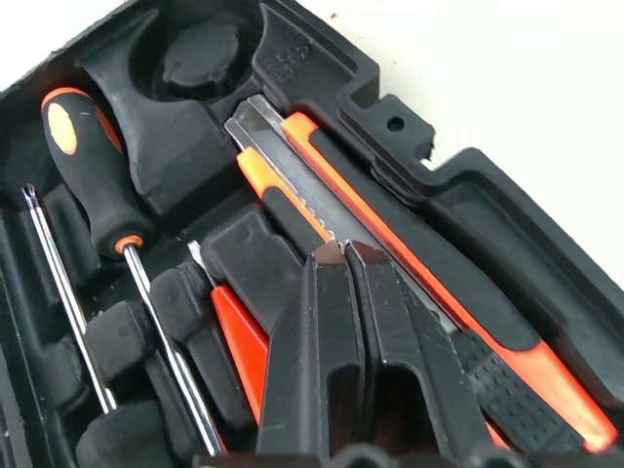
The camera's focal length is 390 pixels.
- Measure the orange-and-black utility knife near (391, 223) to the black-and-orange handle near (93, 165), straight line. Use a full sentence.
- The Euclidean distance from the orange-and-black utility knife near (391, 223) to the black-and-orange handle near (93, 165) measures 0.097 m.
- Give me the depth of the orange-and-black utility knife near (391, 223). Use a full sentence.
- From the lens, the orange-and-black utility knife near (391, 223) is about 0.100 m away.
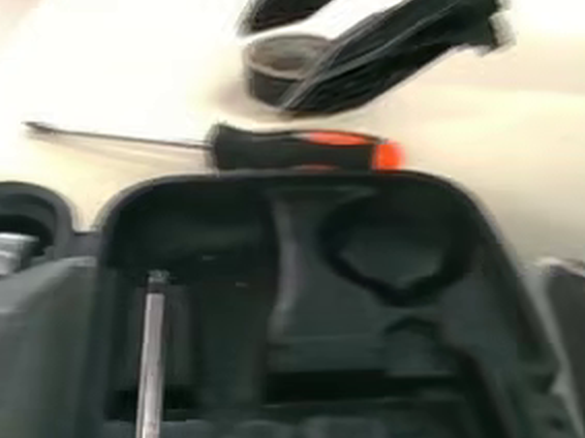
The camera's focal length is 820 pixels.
- Measure the spot at pixel (552, 300) to the spot at pixel (164, 71), straight line. Use a full sentence.
- The Euclidean distance from the spot at pixel (552, 300) to the spot at pixel (164, 71) measures 0.368 m.
- Give me the depth of the spot at pixel (100, 230). Use a full sentence.
- From the lens, the spot at pixel (100, 230) is about 0.284 m away.
